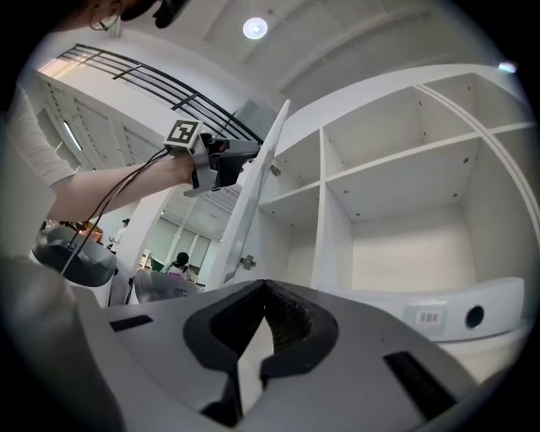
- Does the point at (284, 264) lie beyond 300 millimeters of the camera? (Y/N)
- Y
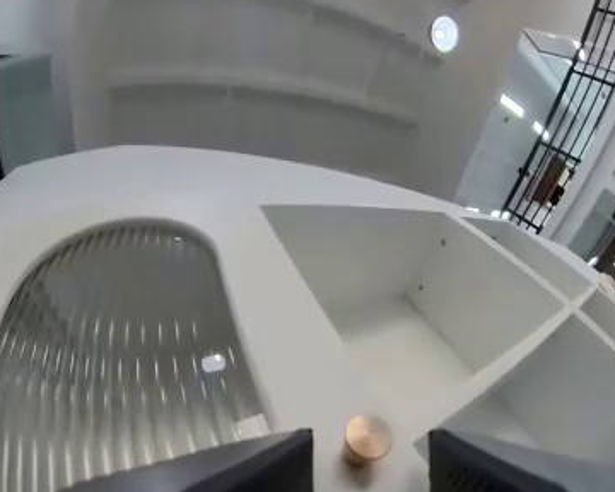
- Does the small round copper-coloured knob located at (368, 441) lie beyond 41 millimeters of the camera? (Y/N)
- Y
